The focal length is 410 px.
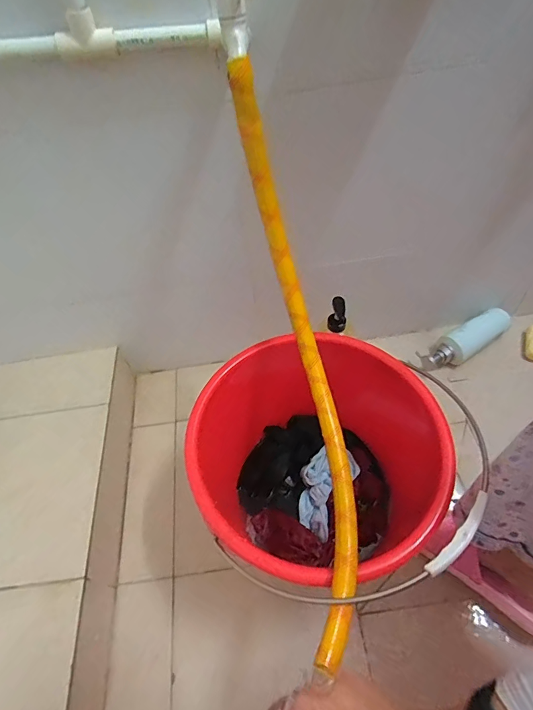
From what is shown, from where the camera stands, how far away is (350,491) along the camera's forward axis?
0.453m

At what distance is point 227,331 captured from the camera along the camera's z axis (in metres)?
0.910

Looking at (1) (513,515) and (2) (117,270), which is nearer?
(1) (513,515)

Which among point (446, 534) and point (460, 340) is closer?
point (446, 534)

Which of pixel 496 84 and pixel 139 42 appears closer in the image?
pixel 139 42

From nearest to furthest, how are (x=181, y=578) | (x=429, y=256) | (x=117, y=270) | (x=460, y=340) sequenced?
(x=181, y=578)
(x=117, y=270)
(x=460, y=340)
(x=429, y=256)

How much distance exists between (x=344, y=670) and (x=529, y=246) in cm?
96.4

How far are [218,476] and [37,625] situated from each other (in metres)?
0.325

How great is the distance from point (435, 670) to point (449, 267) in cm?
83.6

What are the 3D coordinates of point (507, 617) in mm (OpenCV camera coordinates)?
(357, 388, 599)

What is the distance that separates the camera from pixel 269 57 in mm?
562

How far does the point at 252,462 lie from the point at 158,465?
222 mm

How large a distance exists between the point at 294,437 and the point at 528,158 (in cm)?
65.0

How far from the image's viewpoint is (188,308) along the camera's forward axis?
0.862 metres

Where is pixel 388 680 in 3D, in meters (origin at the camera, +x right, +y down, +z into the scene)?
(0.180, 0.482, 0.600)

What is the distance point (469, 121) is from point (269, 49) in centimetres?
38.1

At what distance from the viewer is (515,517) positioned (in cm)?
48.5

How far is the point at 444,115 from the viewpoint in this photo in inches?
28.45

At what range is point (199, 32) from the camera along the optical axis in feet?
1.441

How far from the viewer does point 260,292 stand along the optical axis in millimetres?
824

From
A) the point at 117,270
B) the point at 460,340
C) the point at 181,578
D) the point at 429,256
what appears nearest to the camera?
the point at 181,578

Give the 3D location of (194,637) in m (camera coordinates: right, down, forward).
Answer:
(-0.114, 0.447, 0.642)

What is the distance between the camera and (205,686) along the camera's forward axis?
0.608 m
